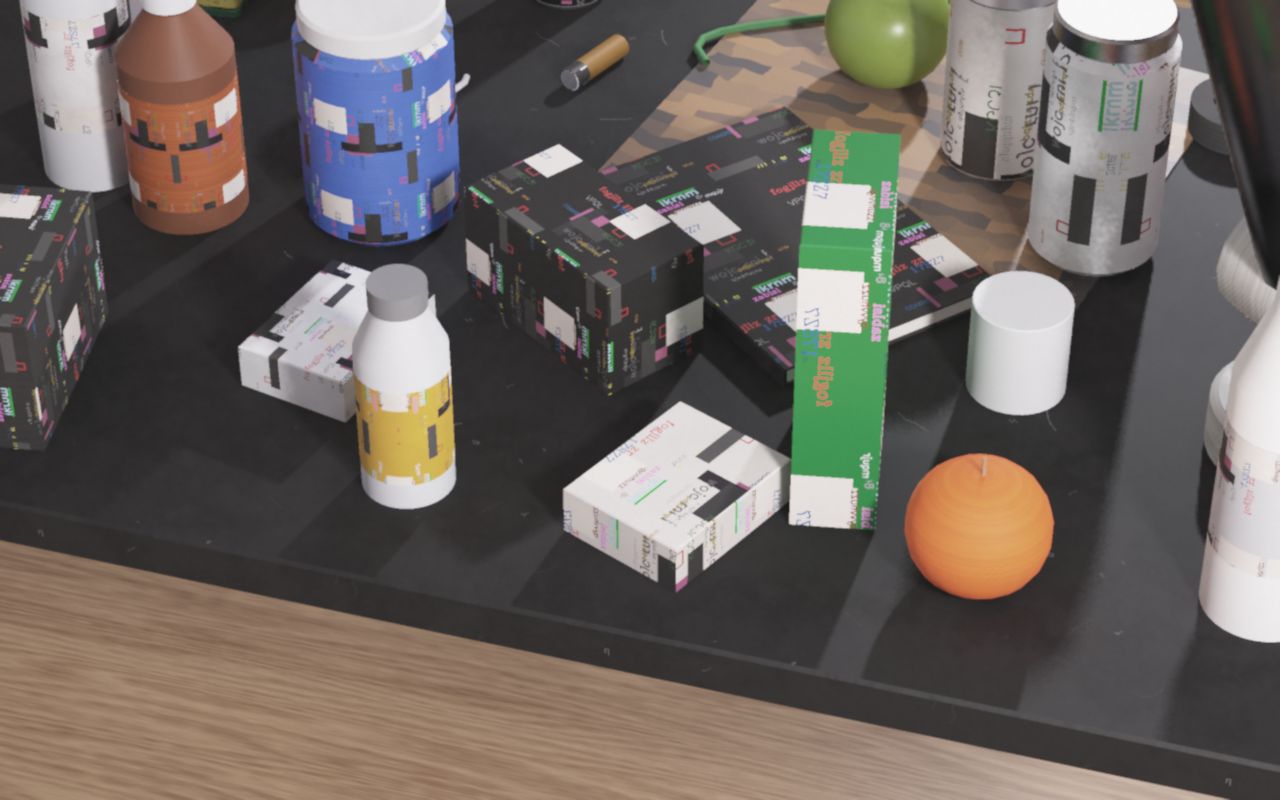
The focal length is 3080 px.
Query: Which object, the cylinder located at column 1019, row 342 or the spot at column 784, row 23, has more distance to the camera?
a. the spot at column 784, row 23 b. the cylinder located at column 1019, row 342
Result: a
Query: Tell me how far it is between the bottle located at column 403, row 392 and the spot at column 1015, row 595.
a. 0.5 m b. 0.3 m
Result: b
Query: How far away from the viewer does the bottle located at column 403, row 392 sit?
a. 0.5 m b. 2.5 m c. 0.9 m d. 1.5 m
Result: d
